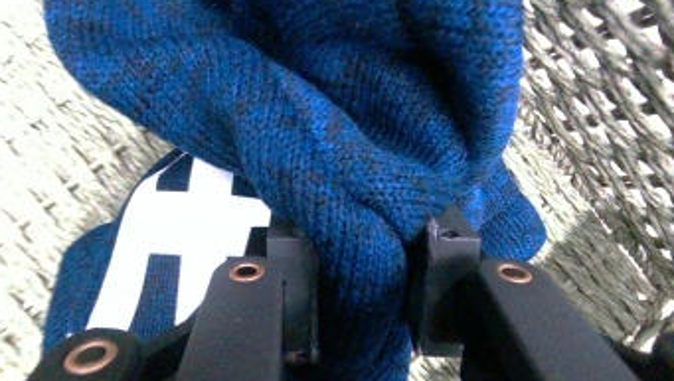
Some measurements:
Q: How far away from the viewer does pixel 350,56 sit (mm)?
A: about 87 mm
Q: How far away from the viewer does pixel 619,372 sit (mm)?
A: about 54 mm
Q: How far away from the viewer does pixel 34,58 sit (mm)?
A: about 144 mm
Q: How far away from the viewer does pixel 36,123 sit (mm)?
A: about 143 mm
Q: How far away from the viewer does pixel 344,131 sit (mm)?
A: about 81 mm
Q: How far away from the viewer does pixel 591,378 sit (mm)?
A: about 53 mm
